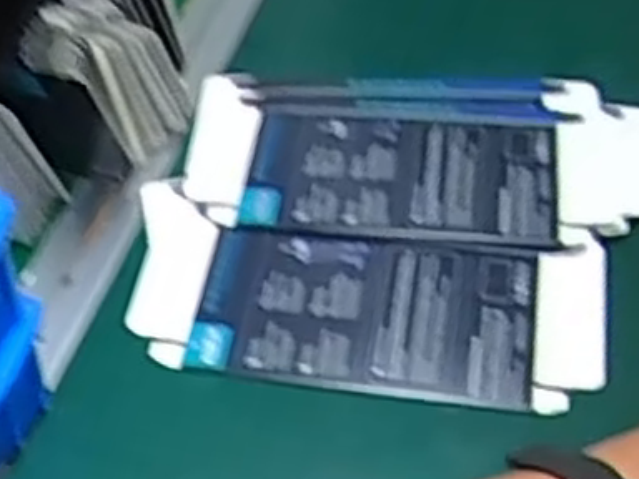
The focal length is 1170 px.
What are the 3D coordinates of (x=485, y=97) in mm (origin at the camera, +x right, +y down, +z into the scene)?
(93, -80, 675)

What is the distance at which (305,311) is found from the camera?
57.2 centimetres

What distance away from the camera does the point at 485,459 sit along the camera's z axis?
527 mm

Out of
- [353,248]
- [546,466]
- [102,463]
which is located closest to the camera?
[546,466]

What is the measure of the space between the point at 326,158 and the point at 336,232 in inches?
2.08

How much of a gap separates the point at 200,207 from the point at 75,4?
4.79 inches

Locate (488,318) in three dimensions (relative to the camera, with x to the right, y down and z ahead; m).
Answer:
(0.081, 0.038, 0.568)

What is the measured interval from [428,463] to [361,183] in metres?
0.163

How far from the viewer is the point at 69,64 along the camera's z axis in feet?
1.791

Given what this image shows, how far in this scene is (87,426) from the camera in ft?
1.706

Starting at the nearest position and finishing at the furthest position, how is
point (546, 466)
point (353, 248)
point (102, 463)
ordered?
point (546, 466)
point (102, 463)
point (353, 248)

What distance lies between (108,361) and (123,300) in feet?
0.146

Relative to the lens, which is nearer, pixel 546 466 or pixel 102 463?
pixel 546 466

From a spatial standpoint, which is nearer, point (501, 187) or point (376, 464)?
point (376, 464)

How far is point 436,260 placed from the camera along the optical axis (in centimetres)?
59.1

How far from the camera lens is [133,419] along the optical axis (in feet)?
1.732

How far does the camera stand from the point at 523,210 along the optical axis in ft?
1.988

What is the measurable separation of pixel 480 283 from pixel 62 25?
24.0cm

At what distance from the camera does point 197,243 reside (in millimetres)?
608

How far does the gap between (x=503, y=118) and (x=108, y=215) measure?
0.737 ft

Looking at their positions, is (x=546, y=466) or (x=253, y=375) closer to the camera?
(x=546, y=466)

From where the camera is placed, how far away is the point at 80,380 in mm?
534

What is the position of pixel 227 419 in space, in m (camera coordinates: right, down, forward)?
(-0.042, 0.083, 0.535)
